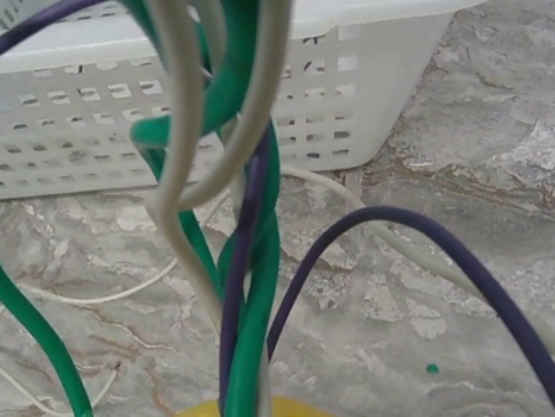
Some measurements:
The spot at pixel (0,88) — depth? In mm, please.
166 mm.
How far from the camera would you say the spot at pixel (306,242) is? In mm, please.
222 mm.
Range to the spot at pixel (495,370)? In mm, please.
184 mm.
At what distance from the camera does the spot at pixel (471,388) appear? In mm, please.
181 mm.
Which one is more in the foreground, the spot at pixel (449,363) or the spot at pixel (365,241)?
The spot at pixel (449,363).
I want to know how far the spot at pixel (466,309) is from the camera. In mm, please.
198 mm.
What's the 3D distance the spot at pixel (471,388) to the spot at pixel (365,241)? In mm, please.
67 mm.
